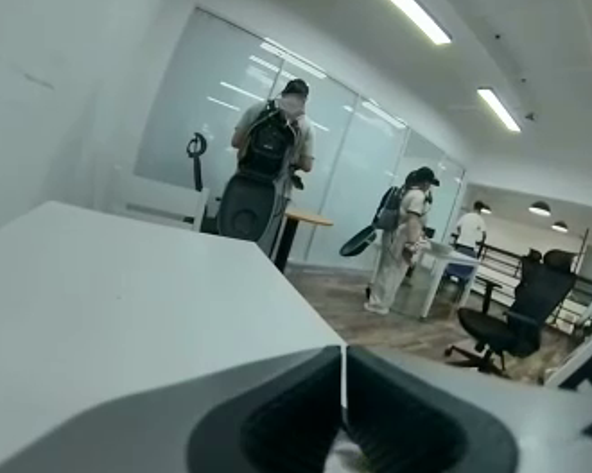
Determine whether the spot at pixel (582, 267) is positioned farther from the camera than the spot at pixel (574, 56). Yes
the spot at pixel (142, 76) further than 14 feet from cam No
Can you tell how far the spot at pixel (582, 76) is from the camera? Roughly 6.4 feet from the viewpoint.
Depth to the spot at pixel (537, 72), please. About 8.0 feet.
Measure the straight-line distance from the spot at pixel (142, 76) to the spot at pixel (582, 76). Best guess: 16.6 feet.
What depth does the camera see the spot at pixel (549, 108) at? Roughly 9.8 feet from the viewpoint.
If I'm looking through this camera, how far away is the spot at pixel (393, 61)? The spot at pixel (393, 61) sits about 9.9 feet away.
